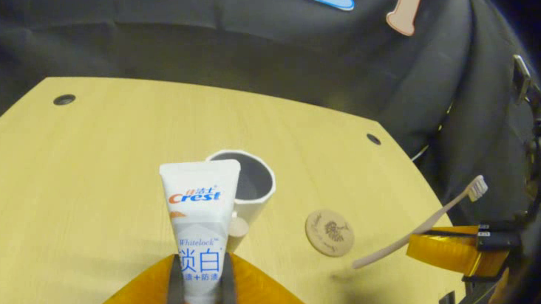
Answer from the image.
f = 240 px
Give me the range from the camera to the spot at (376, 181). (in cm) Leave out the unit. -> 58.5
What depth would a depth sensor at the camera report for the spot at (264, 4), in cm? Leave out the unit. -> 56.0
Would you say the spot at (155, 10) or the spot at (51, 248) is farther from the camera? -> spot at (155, 10)
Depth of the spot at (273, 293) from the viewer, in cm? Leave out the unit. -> 9.4
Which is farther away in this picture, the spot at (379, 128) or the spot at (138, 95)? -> spot at (379, 128)
